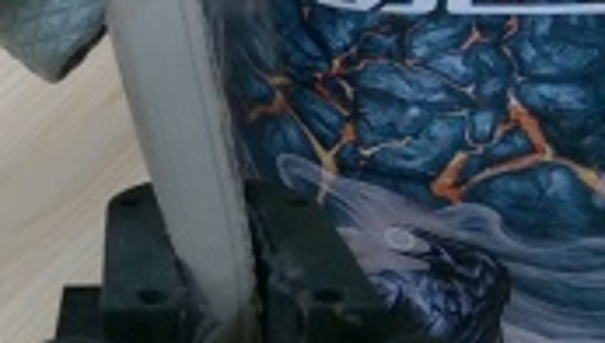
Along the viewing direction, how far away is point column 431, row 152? 21.7 cm
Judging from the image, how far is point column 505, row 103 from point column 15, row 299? 14.6 cm
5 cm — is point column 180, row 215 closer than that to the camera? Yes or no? No
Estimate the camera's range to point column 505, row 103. 22.4 cm
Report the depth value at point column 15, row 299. 20.2 cm
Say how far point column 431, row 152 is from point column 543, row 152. 2.8 cm
